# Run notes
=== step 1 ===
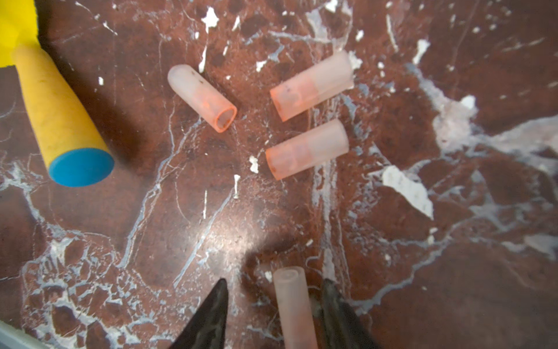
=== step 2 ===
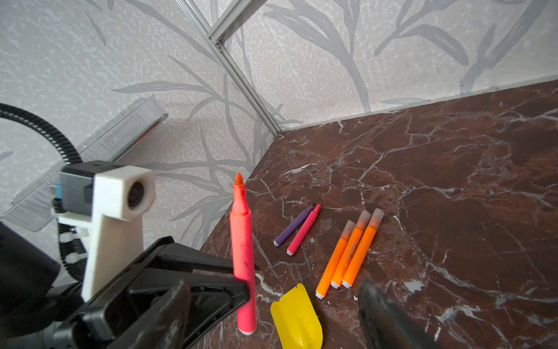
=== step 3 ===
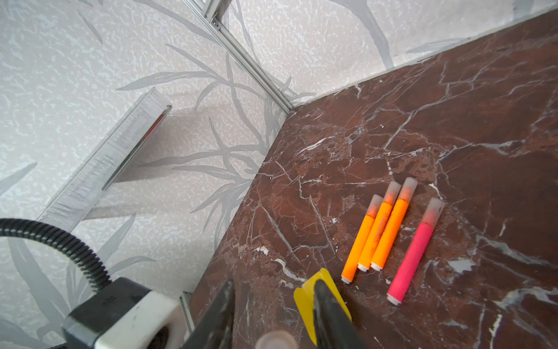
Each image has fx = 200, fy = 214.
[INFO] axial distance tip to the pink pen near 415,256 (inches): 4.2
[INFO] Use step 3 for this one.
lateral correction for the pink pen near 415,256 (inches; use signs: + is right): +6.9
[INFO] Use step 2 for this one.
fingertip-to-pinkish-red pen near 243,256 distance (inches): 2.0
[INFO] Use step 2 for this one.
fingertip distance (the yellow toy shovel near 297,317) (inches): 10.6
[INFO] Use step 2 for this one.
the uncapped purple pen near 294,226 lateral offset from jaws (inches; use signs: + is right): +2.2
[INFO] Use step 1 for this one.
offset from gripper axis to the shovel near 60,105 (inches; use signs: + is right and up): (-4.4, +2.8)
